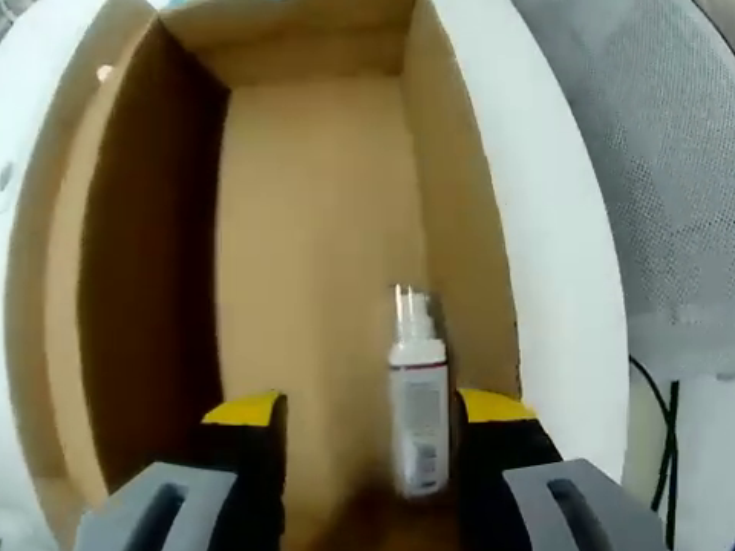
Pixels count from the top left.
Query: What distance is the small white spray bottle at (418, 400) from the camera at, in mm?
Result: 142 mm
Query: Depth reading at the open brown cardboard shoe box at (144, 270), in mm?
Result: 128 mm
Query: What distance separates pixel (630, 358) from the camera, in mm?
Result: 187 mm
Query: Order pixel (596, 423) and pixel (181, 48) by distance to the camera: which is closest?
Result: pixel (181, 48)
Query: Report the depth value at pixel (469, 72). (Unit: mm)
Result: 208 mm
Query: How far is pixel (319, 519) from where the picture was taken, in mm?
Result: 154 mm
